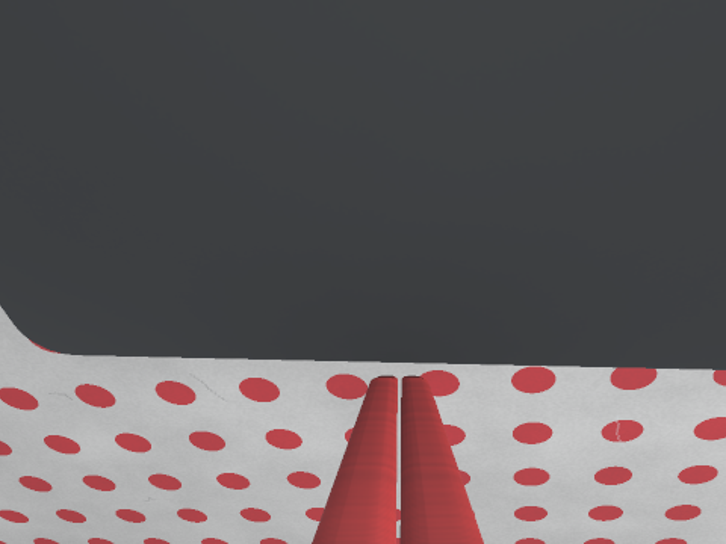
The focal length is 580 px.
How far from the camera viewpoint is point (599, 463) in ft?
0.45

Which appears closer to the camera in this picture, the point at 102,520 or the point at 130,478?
the point at 130,478

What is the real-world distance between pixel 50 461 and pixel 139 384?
0.171 ft

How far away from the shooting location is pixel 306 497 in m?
0.16

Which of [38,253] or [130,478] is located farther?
[130,478]

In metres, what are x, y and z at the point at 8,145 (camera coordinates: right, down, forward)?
(-0.049, -0.018, 0.084)

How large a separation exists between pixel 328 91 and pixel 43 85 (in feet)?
0.12

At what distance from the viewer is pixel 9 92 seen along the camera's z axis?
0.256ft

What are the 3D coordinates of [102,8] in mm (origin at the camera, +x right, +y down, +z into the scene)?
(-30, -31, 69)

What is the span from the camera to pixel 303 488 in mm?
160

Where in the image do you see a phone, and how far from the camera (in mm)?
(407, 174), 79 mm

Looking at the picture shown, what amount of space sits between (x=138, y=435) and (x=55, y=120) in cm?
9.4

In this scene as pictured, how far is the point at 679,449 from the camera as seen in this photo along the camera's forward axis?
0.428ft

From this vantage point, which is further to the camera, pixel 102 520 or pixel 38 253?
pixel 102 520

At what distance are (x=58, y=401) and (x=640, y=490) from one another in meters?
0.15

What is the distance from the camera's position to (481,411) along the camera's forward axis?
0.421 feet

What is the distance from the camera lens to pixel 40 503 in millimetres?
182

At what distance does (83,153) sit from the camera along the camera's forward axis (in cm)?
8.3
